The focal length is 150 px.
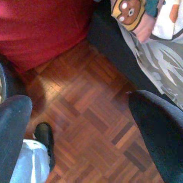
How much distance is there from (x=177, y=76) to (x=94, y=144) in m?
0.427

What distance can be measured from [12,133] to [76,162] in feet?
2.114

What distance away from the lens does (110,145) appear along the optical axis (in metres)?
0.672

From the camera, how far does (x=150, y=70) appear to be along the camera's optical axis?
442mm

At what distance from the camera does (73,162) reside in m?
0.648

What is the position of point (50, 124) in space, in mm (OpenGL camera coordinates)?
(-175, -138, -640)

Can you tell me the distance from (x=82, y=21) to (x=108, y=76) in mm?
246

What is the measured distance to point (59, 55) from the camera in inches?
25.40

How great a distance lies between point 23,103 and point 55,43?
1.662 feet

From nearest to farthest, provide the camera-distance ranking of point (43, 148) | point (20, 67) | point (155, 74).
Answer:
point (43, 148) → point (155, 74) → point (20, 67)

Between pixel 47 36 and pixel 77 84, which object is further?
pixel 77 84

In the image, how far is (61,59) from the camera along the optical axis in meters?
0.647

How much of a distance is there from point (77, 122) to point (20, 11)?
456 mm

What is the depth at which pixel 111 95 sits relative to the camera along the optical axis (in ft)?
2.219

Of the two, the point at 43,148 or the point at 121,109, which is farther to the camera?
the point at 121,109

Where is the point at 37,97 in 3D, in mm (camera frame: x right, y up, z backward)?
(-228, -24, -634)

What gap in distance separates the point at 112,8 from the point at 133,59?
226 millimetres

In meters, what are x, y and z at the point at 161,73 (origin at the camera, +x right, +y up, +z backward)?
(0.183, 0.046, -0.415)

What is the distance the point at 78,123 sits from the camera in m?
0.655

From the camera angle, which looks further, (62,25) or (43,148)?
(62,25)

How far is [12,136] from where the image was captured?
0.070 metres

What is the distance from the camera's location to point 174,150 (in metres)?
0.067

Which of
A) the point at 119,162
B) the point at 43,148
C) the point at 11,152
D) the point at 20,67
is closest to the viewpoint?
the point at 11,152
